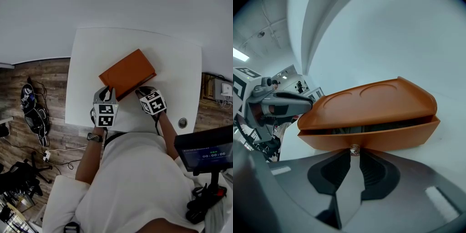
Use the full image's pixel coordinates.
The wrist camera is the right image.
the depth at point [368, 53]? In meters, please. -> 0.301
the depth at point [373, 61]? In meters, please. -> 0.315
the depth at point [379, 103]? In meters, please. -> 0.113
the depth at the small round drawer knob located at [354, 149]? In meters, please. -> 0.105
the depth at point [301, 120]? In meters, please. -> 0.145
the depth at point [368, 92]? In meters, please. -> 0.146
